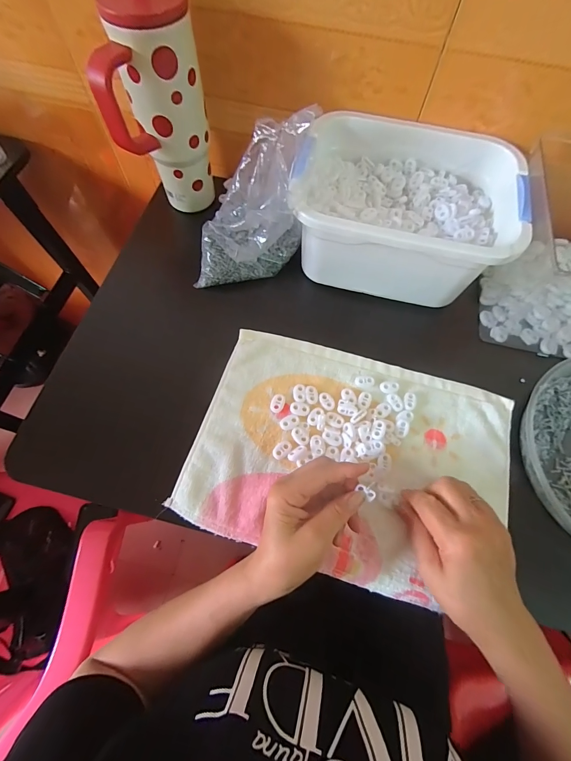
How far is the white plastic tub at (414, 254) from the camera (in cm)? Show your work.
Opposite edges: (292, 199), (530, 199)
True size ≈ 29.5 cm
Apparent size = 530 - 292 = 238 px
Focal length ≈ 330 px
Distance = focal length * true size / apparent size = 330 * 29.5 / 238 = 40.9 cm
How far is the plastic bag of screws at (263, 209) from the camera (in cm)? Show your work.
Opposite edges: (315, 105), (195, 286)
True size ≈ 26.2 cm
Apparent size = sqrt((315 - 195)^2 + (286 - 105)^2) = 217 px
Distance = focal length * true size / apparent size = 330 * 26.2 / 217 = 39.8 cm
